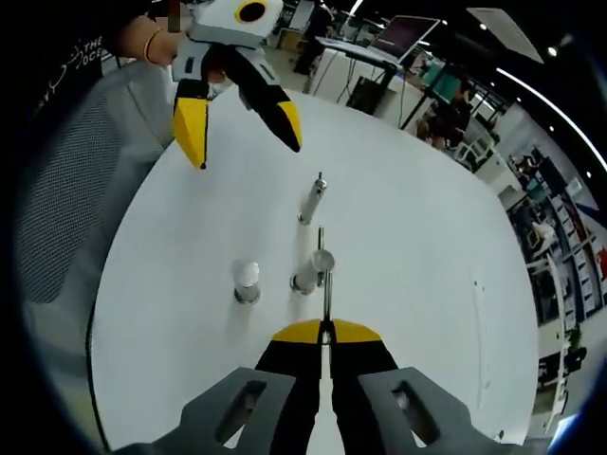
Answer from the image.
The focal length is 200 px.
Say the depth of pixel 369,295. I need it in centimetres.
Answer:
Roughly 22.1cm from the viewpoint.
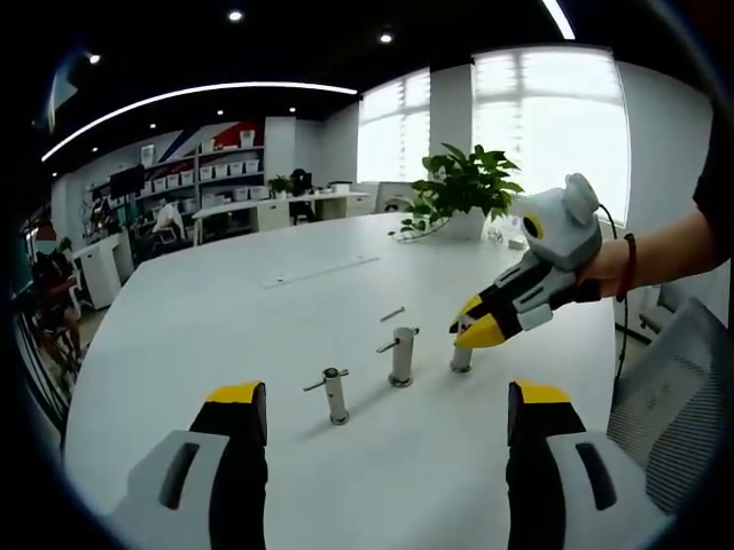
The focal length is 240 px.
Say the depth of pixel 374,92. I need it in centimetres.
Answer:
Roughly 343.8cm from the viewpoint.
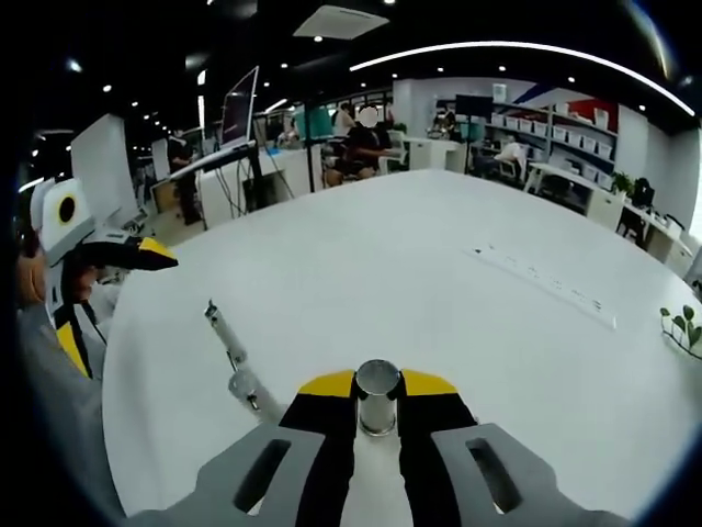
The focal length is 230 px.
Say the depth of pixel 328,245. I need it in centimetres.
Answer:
Roughly 36.9cm from the viewpoint.
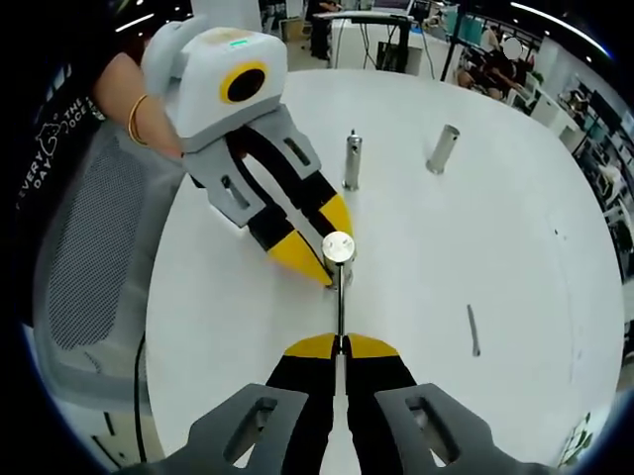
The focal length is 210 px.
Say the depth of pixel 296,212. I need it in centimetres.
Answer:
Roughly 20.9cm from the viewpoint.
